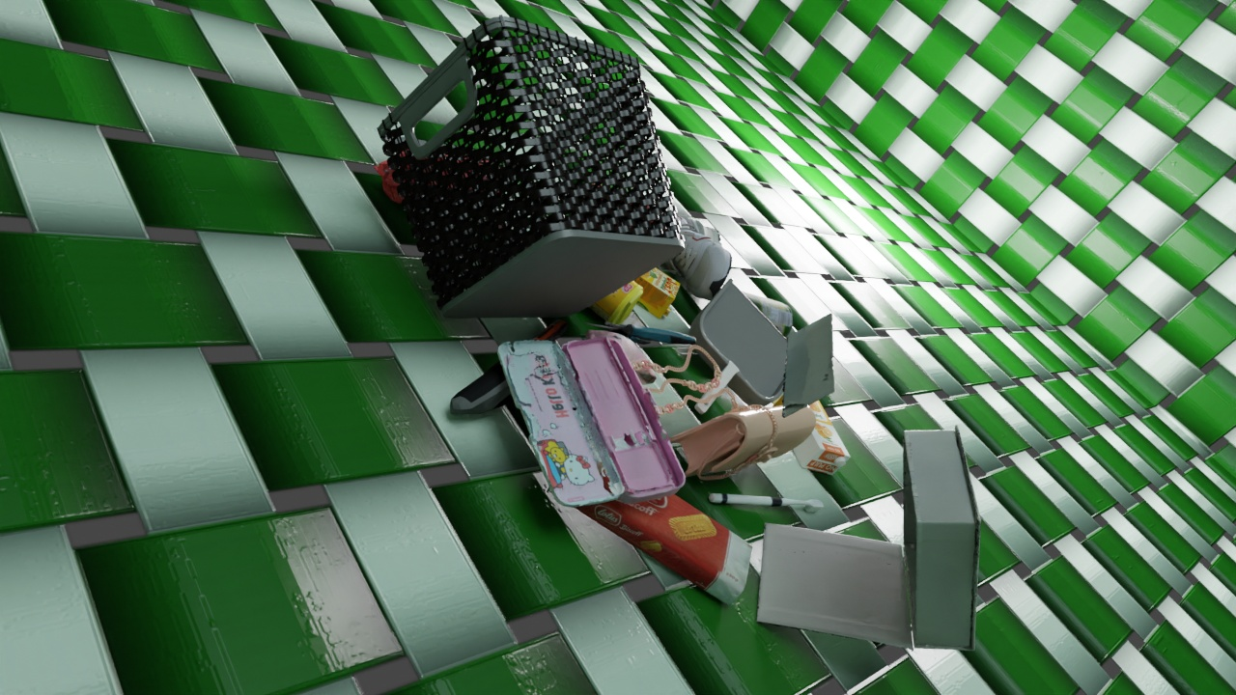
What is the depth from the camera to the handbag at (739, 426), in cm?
105.8
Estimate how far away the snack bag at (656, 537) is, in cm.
91.4
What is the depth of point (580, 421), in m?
0.889
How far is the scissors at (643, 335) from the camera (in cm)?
114.8
